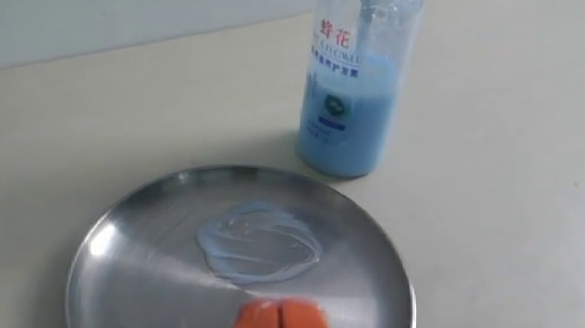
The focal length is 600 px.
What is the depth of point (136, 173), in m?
0.550
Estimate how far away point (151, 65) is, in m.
0.680
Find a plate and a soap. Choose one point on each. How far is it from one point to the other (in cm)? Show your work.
Plate: pixel (134, 302), depth ≈ 44.6 cm
Soap: pixel (258, 241), depth ≈ 50.2 cm
Gap in the image plane ≈ 9.9 cm
Depth gap = 50.2 - 44.6 = 5.6 cm
Total distance = √(gap in the image plane² + depth gap²) = √(9.9² + 5.6²) = 11.4 cm
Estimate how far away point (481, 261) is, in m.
0.511
